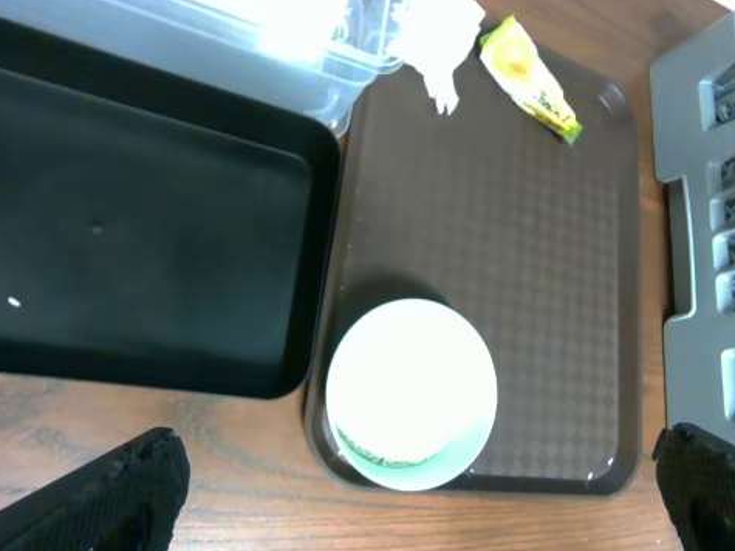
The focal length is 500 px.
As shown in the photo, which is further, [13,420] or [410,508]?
[410,508]

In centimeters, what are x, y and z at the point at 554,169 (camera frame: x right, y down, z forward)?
(17.8, -10.1, 46.1)

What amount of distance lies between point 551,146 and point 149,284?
0.36m

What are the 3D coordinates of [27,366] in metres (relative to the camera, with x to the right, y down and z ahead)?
(-0.187, 0.050, 0.297)

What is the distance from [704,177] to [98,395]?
53.7 cm

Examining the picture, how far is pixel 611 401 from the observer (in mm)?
429

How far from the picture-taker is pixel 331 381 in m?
0.32

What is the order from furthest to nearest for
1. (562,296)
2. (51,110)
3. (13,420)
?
(562,296), (51,110), (13,420)

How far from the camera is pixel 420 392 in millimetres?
357

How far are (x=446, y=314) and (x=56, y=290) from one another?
0.24m

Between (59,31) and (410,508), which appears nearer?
(59,31)

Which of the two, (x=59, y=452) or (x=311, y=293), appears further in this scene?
(x=311, y=293)

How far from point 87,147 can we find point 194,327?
129mm

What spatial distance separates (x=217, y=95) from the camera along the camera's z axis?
1.081ft

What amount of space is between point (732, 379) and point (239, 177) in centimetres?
44.4

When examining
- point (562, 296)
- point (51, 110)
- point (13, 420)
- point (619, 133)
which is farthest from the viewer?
point (619, 133)

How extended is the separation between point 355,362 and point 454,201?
0.524 ft

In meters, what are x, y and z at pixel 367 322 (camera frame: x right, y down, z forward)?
(0.001, 0.030, 0.327)

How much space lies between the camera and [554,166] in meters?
0.46

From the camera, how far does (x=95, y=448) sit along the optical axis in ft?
0.98

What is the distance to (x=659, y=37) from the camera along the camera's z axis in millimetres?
565

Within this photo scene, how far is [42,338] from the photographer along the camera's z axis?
302 mm

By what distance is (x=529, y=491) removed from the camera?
1.259ft
